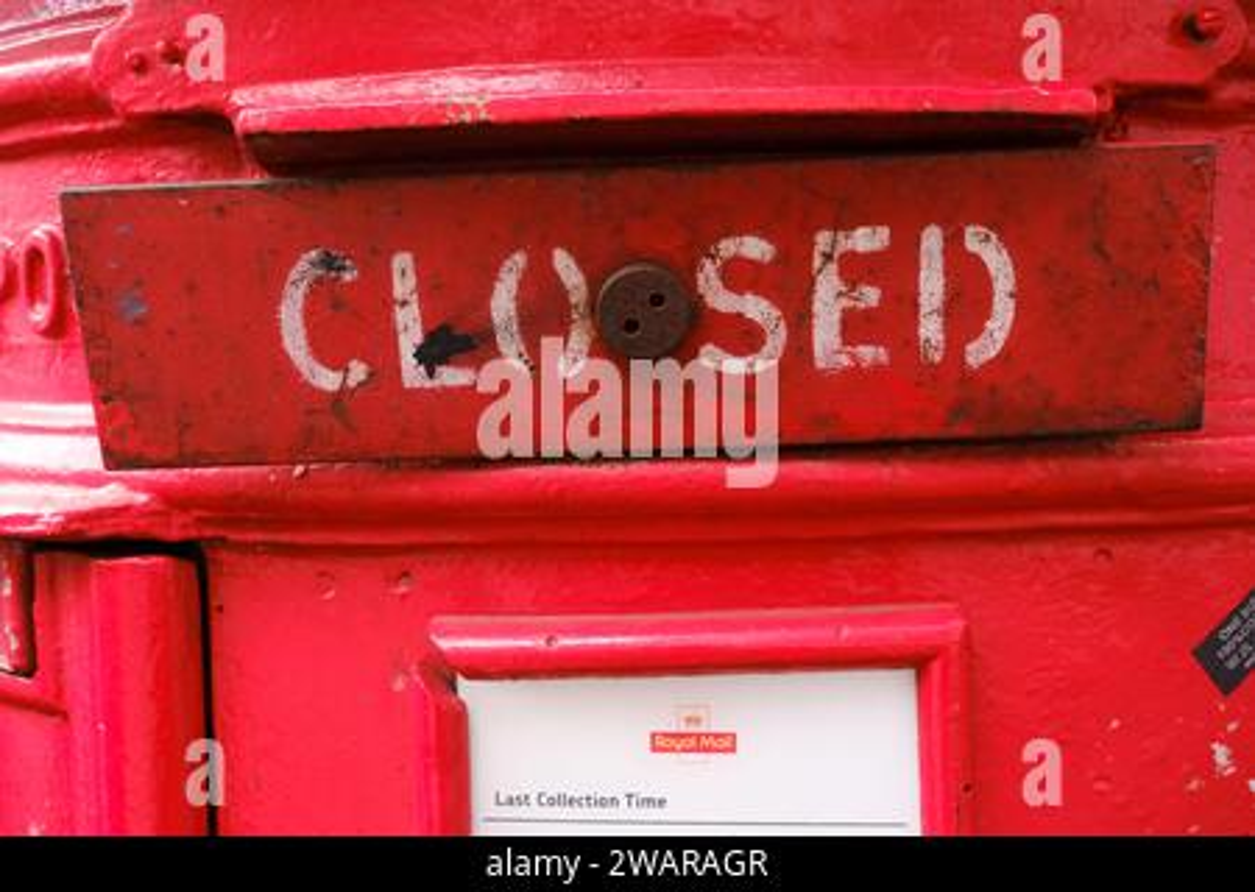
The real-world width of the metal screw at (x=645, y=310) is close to 24 millimeters.
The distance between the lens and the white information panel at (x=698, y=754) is 519 millimeters.
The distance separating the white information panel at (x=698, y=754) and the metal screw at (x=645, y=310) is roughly 122 millimeters.
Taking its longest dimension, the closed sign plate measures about 278 millimeters.
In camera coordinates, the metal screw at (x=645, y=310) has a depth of 481 millimeters.
